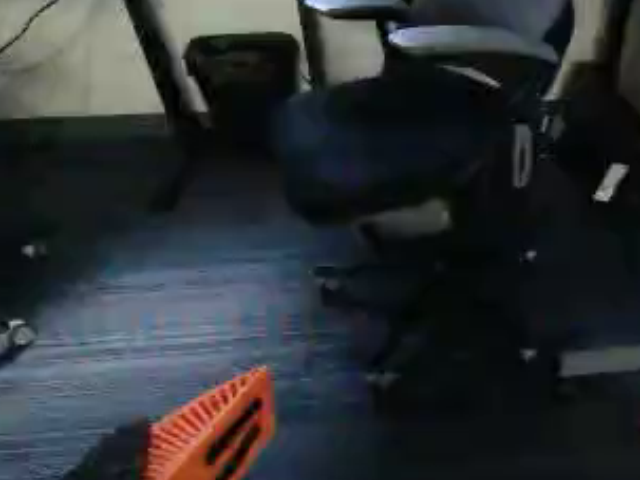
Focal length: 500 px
In the actual world, the spot at pixel (543, 442) is how far from the spot at pixel (195, 368)?
0.84 m

what is distance of the spot at pixel (548, 163) to the camera
1.83 m

So is the spot at pixel (617, 278) further from the camera than 2 m, would you say?
no

Which is nearer to the camera, would you say: the spot at pixel (182, 89) or the spot at pixel (165, 413)?
the spot at pixel (165, 413)

Quick one: depth of the spot at pixel (543, 442)?
0.96 m

Range to the spot at pixel (195, 368)?
1.31 m

